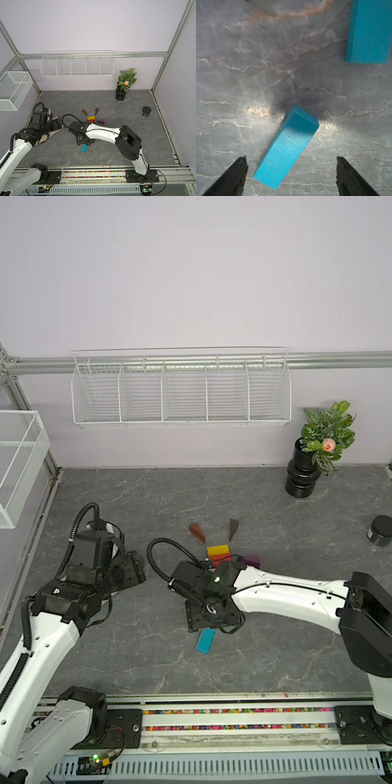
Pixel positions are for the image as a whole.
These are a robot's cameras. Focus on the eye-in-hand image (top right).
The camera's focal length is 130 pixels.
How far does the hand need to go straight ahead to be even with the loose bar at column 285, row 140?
About 3 cm.
